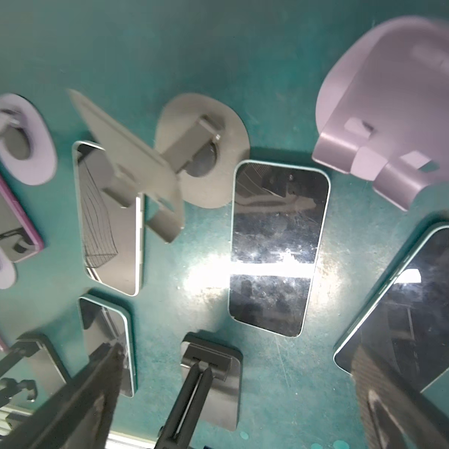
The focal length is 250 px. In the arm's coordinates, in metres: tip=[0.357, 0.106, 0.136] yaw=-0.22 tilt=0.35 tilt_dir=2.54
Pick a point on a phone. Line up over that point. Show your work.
Phone: pixel (280, 195)
Going straight down, the gripper lands at: (284, 232)
Offset right in the picture ≈ -0.005 m
Offset up in the picture ≈ 0.029 m
Picture right, in the arm's axes = (cos(yaw), sin(yaw)) = (cos(-0.22), sin(-0.22)) = (0.976, -0.218)
Picture up, in the arm's axes = (-sin(yaw), cos(yaw)) = (0.218, 0.976)
Move = offset right · picture right + offset up · picture up = -0.005 · (0.976, -0.218) + 0.029 · (0.218, 0.976) = (0.001, 0.029) m
Goal = tip + move = (0.357, 0.106) + (0.001, 0.029) = (0.358, 0.135) m
Length of the move = √(0.001² + 0.029²) = 0.029 m
Already lined up (within 0.02 m)? 0.029 ≥ 0.02, so no
